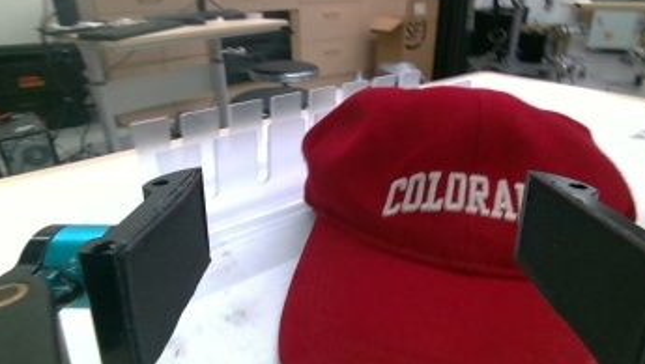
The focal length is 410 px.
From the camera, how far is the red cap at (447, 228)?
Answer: 19.1 cm
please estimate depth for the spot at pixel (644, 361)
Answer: 6.7 cm
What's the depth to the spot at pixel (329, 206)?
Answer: 24.3 cm
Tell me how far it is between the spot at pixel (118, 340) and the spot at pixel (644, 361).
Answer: 8.7 cm
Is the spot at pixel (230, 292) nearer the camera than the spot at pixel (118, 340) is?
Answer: no
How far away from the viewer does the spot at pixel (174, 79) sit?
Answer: 188.8 cm
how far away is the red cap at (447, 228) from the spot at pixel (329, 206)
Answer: 7.5 cm
